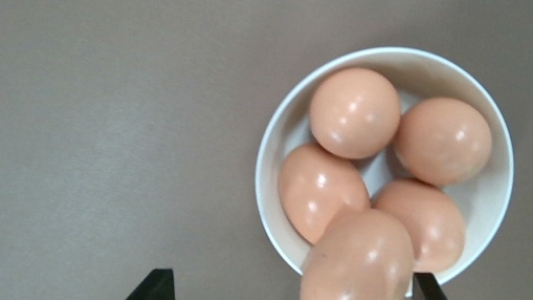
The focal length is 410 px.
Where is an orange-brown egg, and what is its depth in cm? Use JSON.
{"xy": [321, 184], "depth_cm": 18.7}
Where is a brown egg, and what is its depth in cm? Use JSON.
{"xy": [358, 268], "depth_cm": 16.6}
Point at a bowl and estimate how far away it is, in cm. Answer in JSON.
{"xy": [419, 73], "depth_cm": 19.1}
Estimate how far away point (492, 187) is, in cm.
19.5
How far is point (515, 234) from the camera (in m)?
0.245
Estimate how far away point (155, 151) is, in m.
0.218
